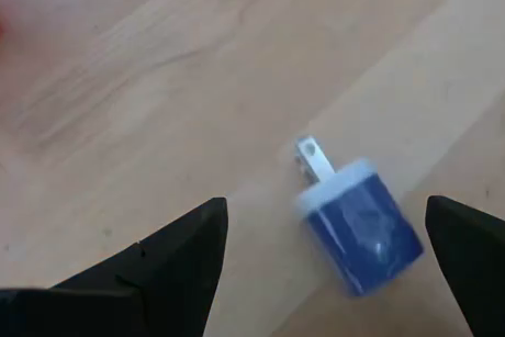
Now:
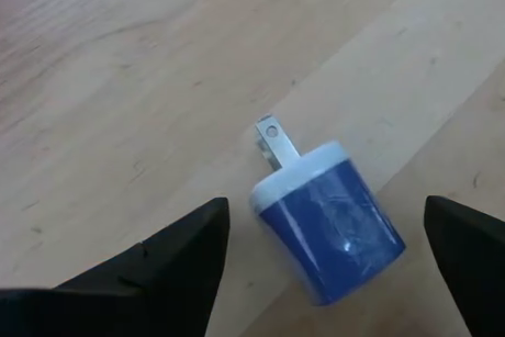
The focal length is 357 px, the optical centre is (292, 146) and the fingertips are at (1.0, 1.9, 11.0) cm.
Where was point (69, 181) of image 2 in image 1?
[133, 191]
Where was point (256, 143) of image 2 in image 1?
[294, 158]
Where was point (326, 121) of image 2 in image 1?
[354, 139]
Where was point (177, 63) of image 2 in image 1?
[222, 87]
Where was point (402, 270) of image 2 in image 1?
[423, 271]
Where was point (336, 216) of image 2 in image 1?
[366, 223]
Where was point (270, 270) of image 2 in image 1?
[308, 268]
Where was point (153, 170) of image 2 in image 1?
[204, 182]
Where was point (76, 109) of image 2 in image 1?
[138, 127]
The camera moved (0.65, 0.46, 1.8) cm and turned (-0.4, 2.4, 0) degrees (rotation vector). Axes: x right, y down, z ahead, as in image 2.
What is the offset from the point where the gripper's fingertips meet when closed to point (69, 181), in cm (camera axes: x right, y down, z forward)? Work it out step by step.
Same point in image 1: (133, 191)
Lens distortion: small
With the camera's turn undone = (133, 191) rotated by (0.4, -2.4, 0) degrees = (115, 189)
Parallax in x = 115 - 69 = 46 px
Pixels from centre = 115 - 292 = -177 px
Depth = (focal length · move right - pixels from centre · move ahead) / parallax = (357 · 0.65 - (-177) · 1.8) / 46 = (232.05 - (-318.6)) / 46 = 550.65 / 46 = 12.0 cm
Right of the camera = (x - centre x) · depth / focal length = (69 - 292) · 12.0 / 357 = -7.5 cm
Down from the camera = (y - centre y) · depth / focal length = (181 - 146) · 12.0 / 357 = 1.2 cm
From the fingertips = (right, down, depth) - fingertips = (-7.5, 1.2, 12.0) - (1.0, 1.9, 11.0) = (-8.5, -0.7, 1.0) cm
Between the fingers? no
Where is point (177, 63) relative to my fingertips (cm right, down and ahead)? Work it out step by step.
Same point in image 1: (222, 87)
Lens distortion: small
With the camera's turn undone = (222, 87) rotated by (0.4, -2.4, 0) degrees = (206, 84)
Parallax in x = 206 - 177 = 29 px
Pixels from centre = 206 - 292 = -86 px
Depth = (focal length · move right - pixels from centre · move ahead) / parallax = (357 · 0.65 - (-86) · 1.8) / 29 = (232.05 - (-154.8)) / 29 = 386.85 / 29 = 13.3 cm
Right of the camera = (x - centre x) · depth / focal length = (177 - 292) · 13.3 / 357 = -4.3 cm
Down from the camera = (y - centre y) · depth / focal length = (63 - 146) · 13.3 / 357 = -3.1 cm
From the fingertips = (right, down, depth) - fingertips = (-4.3, -3.1, 13.3) - (1.0, 1.9, 11.0) = (-5.3, -5.0, 2.3) cm
Between the fingers? no
